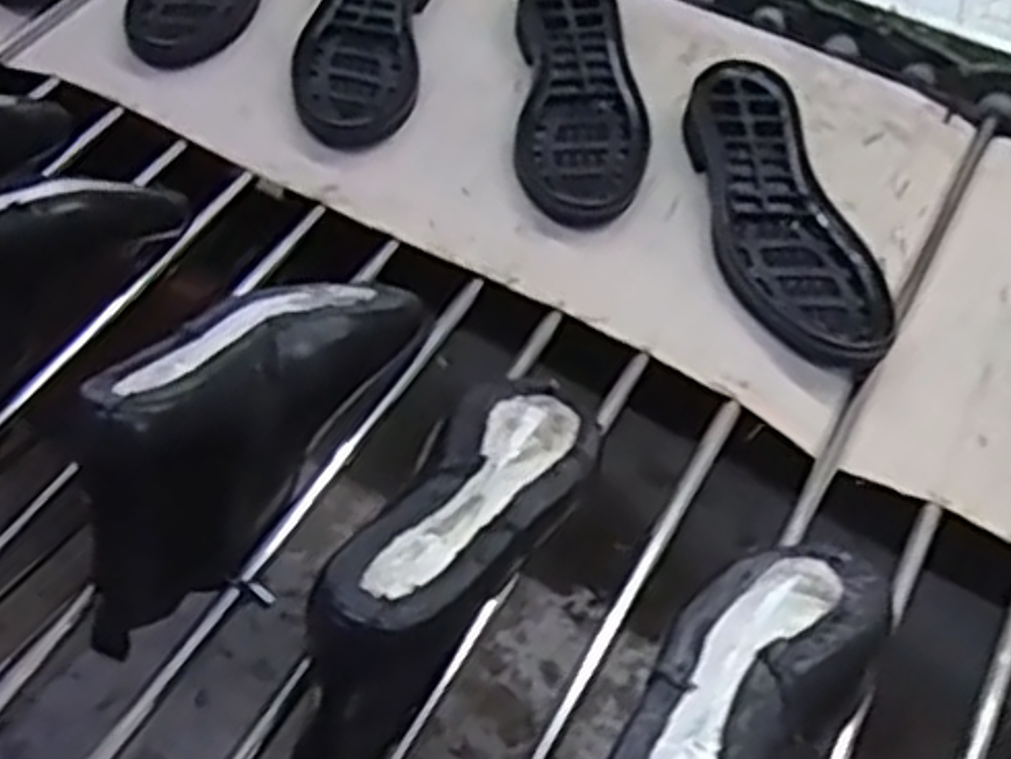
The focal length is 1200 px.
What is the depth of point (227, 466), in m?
0.582
